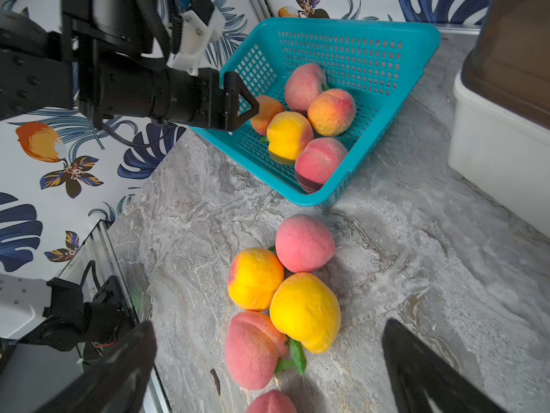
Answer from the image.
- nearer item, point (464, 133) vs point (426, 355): point (426, 355)
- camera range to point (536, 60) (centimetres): 15
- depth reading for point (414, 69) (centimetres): 27
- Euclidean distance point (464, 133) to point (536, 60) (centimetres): 9
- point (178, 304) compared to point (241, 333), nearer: point (241, 333)
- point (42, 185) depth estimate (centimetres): 52
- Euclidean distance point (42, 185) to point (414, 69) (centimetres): 75
